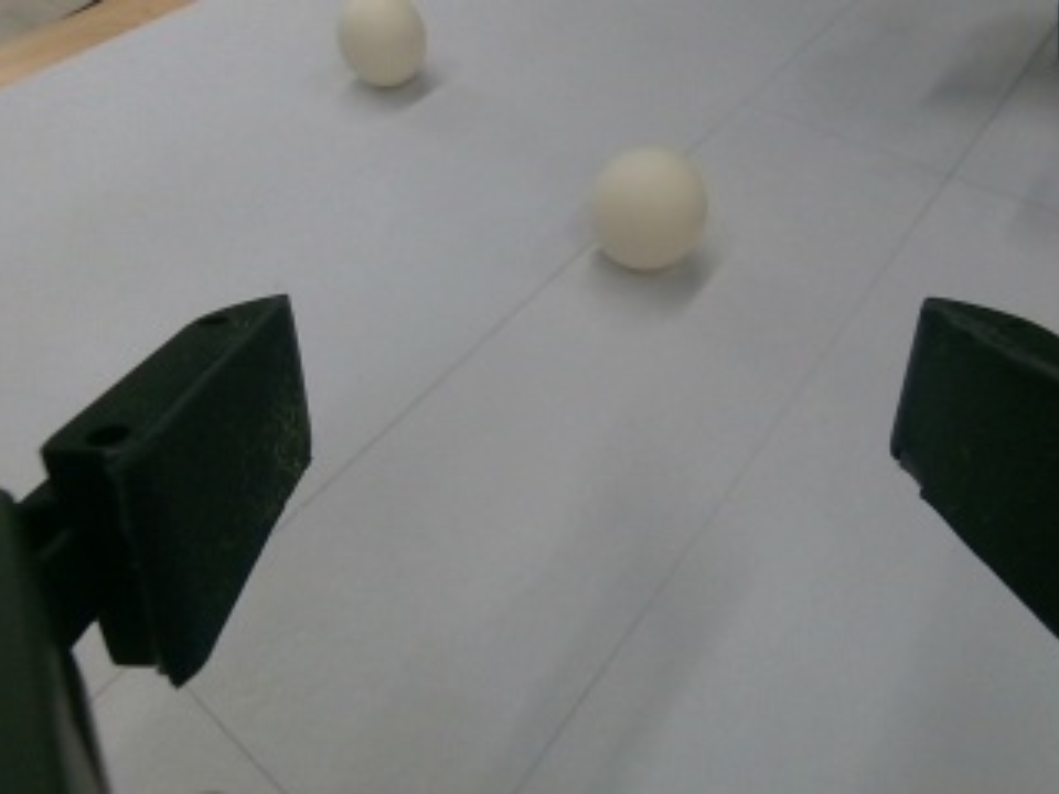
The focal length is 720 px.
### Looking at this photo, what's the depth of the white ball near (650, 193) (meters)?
0.228

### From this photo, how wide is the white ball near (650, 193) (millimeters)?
37

